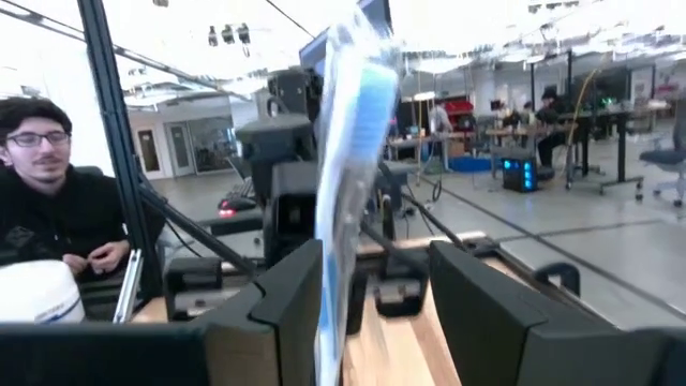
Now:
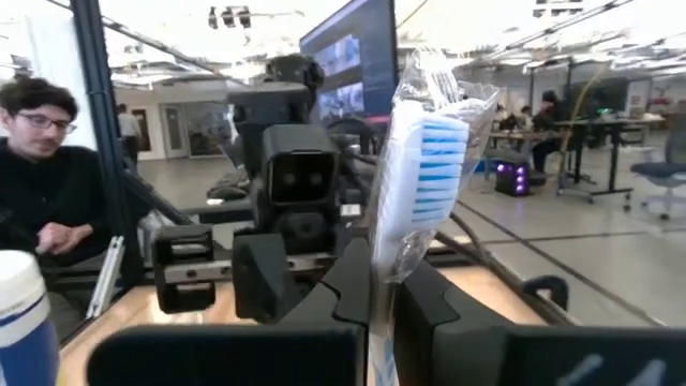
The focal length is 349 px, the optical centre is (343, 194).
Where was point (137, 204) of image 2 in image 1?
[153, 221]
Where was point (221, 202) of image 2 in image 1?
[232, 212]
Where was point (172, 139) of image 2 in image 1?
[178, 157]
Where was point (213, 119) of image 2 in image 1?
[218, 135]
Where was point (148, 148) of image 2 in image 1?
[156, 167]
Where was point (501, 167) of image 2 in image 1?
[507, 164]
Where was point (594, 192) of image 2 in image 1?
[604, 183]
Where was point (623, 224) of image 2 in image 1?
[636, 214]
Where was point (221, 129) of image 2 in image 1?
[226, 144]
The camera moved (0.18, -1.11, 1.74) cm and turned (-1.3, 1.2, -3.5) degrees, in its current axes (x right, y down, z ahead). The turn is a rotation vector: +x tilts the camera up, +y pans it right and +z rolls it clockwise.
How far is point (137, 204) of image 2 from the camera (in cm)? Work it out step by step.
Match in image 1: (153, 221)
Lens distortion: small
Corrected for the turn = (153, 221) rotated by (1.3, -1.2, 3.5) degrees = (143, 201)
Disparity in x = 143 − 137 = 6 px, too small to triangulate
Estimated depth ≈ 67.3 cm
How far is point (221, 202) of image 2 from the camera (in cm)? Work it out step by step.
Match in image 1: (232, 212)
Lens distortion: small
Corrected for the turn = (232, 212) rotated by (1.3, -1.2, 3.5) degrees = (223, 197)
Disparity in y = 197 − 202 = -5 px, too small to triangulate
Estimated depth ≈ 110.2 cm
